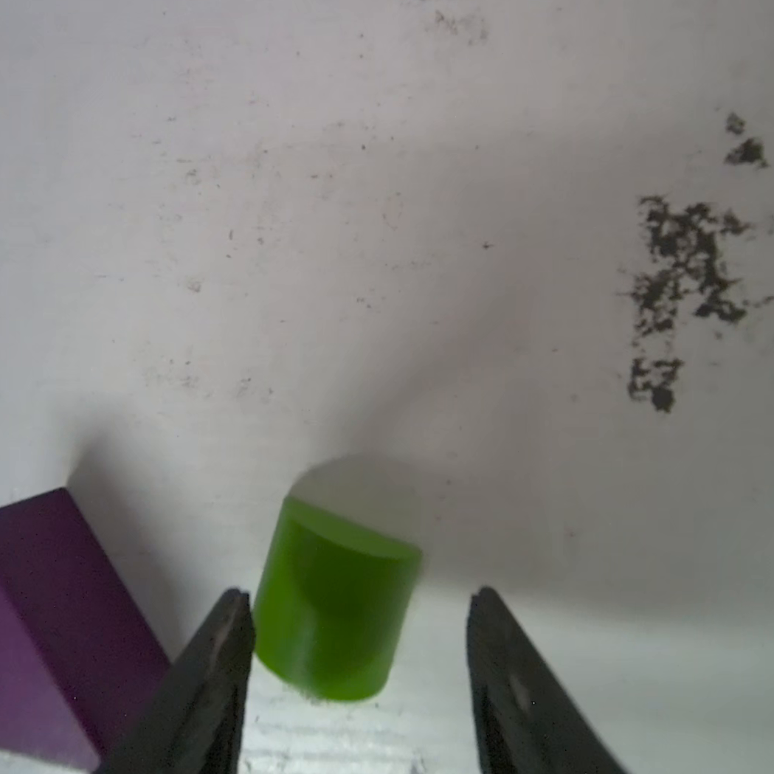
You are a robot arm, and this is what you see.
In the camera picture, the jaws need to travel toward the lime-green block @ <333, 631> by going down.
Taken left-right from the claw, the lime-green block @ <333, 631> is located 0.6 centimeters to the left.
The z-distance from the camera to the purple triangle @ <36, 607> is 10.5 centimeters.
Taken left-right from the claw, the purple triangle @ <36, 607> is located 6.9 centimeters to the left.
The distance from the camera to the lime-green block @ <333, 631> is 10.6 centimeters.
